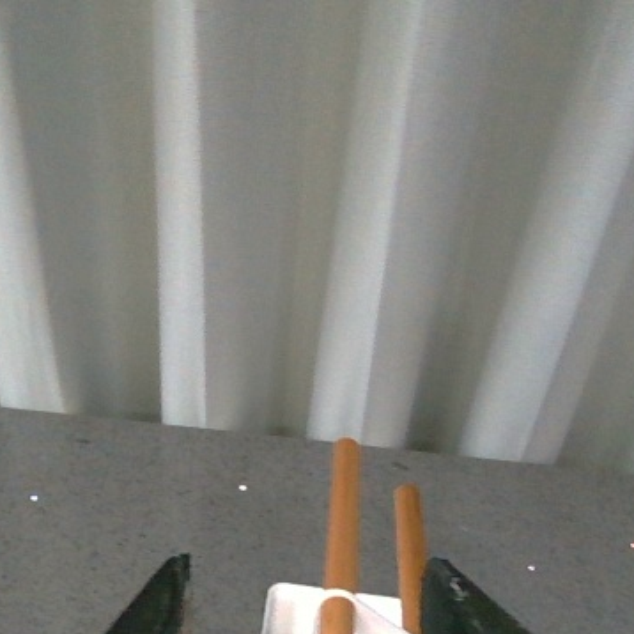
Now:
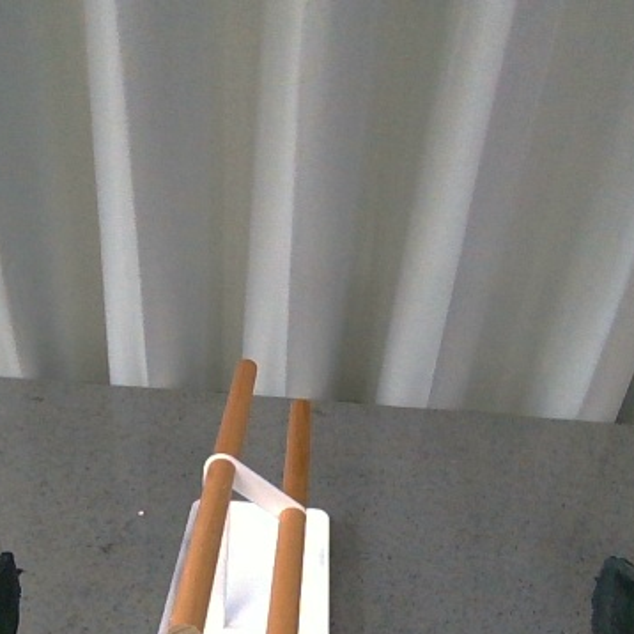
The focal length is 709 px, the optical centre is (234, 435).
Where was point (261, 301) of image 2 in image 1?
[340, 340]
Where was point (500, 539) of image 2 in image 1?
out of view
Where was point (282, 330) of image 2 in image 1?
[363, 373]
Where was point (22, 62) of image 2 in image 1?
[76, 63]
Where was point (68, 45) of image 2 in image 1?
[131, 43]
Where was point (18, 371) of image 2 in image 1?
[60, 405]
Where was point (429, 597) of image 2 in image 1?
out of view
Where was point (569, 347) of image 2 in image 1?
out of view
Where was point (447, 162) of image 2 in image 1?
[575, 190]
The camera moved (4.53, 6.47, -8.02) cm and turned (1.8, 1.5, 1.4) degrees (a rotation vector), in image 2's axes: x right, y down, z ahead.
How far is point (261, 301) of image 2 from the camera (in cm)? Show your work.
Same point in image 1: (340, 340)
Lens distortion: small
With the camera's turn undone = (340, 340) rotated by (-1.8, -1.5, -1.4) degrees = (319, 361)
Parallax in y = 361 - 301 = 60 px
Pixels from centre = 361 - 435 = -74 px
Depth = (focal length * move down - pixels from centre * move ahead) / parallax = (709 * 6.47 - (-74) * (-8.02)) / 60 = (4587.23 - 593.48) / 60 = 3993.75 / 60 = 66.6 cm
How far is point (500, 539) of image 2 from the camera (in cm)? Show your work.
Same point in image 1: out of view, so can't triangulate
Depth by eye ≈ 54.5 cm
